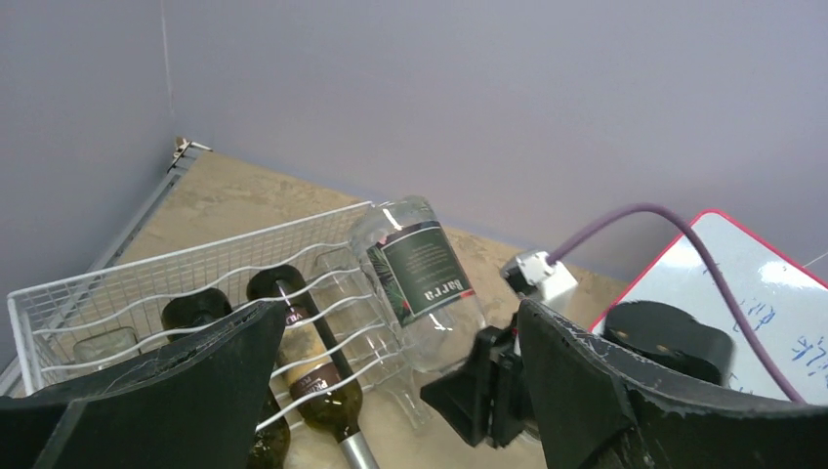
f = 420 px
Between the dark label at pixel (424, 280) and the wine rack at pixel (113, 298), the one that lies farther from the camera is the wine rack.
Edge to edge, the dark label at pixel (424, 280) spans 76 mm.
